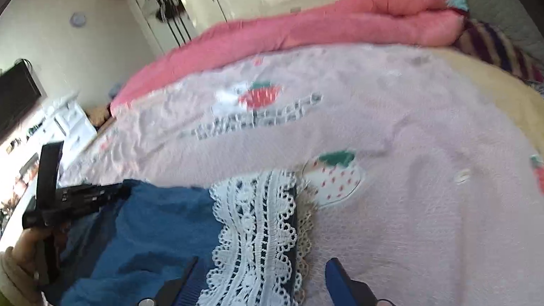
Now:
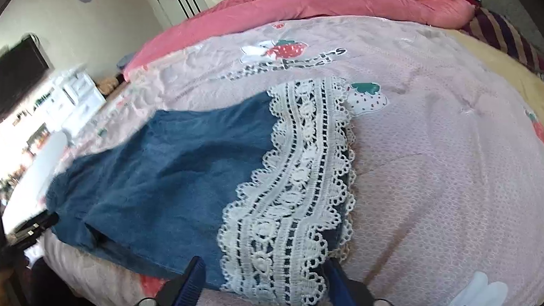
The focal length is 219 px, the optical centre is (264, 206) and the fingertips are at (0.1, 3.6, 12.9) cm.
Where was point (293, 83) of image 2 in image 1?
[235, 183]
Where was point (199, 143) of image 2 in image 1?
[154, 239]
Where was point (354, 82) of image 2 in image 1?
[323, 152]
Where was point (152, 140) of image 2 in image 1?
[120, 214]
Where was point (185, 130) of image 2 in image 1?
[145, 213]
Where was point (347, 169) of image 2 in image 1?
out of view
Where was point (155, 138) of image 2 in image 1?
[122, 212]
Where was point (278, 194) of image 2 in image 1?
out of view
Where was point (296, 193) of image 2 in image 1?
out of view
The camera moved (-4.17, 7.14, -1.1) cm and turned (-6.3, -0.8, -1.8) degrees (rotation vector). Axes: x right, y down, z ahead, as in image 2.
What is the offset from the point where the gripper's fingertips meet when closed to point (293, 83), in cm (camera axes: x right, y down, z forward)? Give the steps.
In image 1: (235, 183)
Lens distortion: too large to triangulate
Depth: about 17.6 cm
Right of the camera: about 2.6 cm
Down from the camera: about -11.2 cm
Offset = (right, down, depth) - fingertips = (2.6, -11.2, 17.6) - (0.1, 3.6, 12.9) = (2.5, -14.8, 4.7) cm
Would the fingertips close on that exact spot? no
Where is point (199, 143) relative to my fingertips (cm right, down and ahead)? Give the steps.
In image 1: (154, 239)
Lens distortion: too large to triangulate
Depth: about 19.6 cm
Right of the camera: about -6.2 cm
Down from the camera: about -5.9 cm
Offset = (right, down, depth) - fingertips = (-6.2, -5.9, 19.6) - (0.1, 3.6, 12.9) = (-6.3, -9.5, 6.7) cm
Would the fingertips close on that exact spot? no
